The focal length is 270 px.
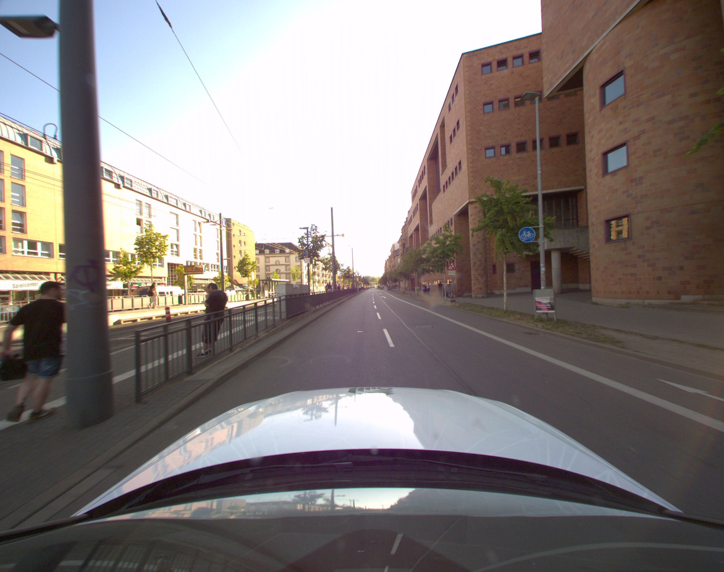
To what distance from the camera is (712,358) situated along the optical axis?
5265 millimetres

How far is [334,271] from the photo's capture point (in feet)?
92.8

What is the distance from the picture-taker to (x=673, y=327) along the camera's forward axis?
781cm

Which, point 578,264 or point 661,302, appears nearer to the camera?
point 661,302

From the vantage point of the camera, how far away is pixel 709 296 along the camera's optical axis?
1073cm

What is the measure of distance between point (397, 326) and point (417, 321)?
1535mm

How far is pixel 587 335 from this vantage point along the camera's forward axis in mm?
7711

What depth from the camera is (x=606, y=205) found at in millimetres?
13417

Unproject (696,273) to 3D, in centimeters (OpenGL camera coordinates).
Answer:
(1326, 44, -1091)

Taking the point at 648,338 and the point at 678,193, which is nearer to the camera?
the point at 648,338

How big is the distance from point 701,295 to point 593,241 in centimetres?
473

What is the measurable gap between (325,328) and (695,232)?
15.2 meters

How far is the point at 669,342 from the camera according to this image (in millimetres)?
6559

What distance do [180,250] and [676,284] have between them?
203 ft

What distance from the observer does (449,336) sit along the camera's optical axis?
26.8ft

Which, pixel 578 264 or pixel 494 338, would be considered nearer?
pixel 494 338

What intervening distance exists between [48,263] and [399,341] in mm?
42537

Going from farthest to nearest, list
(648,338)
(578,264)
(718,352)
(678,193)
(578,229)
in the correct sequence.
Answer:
(578,264) → (578,229) → (678,193) → (648,338) → (718,352)

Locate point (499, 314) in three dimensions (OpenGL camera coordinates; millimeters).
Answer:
(6236, -1398, -12796)

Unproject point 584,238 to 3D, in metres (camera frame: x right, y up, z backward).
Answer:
(15.78, 3.32, -19.69)

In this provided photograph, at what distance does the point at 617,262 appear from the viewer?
42.6 ft

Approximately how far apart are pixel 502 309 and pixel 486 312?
1183 millimetres

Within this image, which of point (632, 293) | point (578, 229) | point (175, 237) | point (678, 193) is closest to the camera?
point (678, 193)
